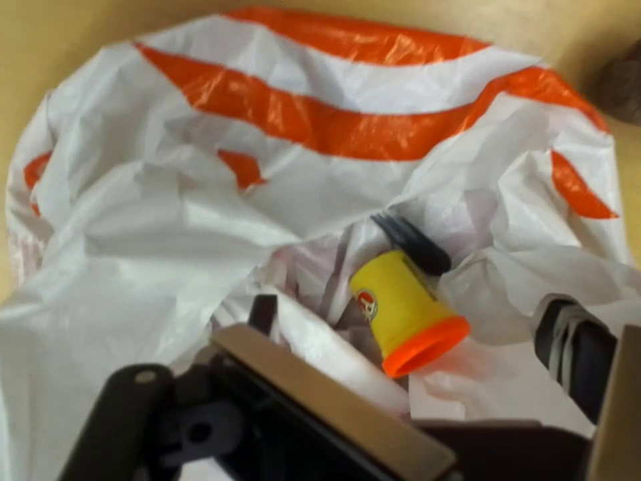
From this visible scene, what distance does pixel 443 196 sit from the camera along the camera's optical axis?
275 millimetres

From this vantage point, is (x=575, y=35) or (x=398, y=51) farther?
(x=575, y=35)

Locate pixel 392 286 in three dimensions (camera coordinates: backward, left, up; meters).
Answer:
(-0.260, -0.038, -0.024)

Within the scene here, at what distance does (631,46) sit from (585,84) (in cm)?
2.9

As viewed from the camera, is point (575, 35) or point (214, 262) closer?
point (214, 262)

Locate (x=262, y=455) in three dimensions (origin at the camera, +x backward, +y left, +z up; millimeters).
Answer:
(-100, 12, -44)

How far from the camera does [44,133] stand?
8.86 inches

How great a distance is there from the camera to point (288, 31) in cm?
20.8

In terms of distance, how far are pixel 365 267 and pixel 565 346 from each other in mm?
135

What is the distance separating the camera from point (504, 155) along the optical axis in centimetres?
24.5

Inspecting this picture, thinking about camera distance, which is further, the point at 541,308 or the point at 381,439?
the point at 541,308

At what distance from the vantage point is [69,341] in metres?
0.174

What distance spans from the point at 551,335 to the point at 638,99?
13.3 cm

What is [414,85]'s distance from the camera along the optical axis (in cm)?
22.3

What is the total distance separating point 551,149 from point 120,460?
21.5 centimetres

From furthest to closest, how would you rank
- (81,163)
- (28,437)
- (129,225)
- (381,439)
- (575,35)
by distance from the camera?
1. (575,35)
2. (81,163)
3. (129,225)
4. (28,437)
5. (381,439)

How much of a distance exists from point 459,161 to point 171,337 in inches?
6.60

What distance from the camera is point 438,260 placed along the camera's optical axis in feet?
0.918

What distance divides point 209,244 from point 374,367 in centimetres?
12.0

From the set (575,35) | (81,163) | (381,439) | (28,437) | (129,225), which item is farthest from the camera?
(575,35)

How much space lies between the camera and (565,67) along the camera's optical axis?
0.252m

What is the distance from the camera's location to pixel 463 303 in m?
0.288

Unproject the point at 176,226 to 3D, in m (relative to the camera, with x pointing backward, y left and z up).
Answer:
(-0.191, 0.056, 0.005)
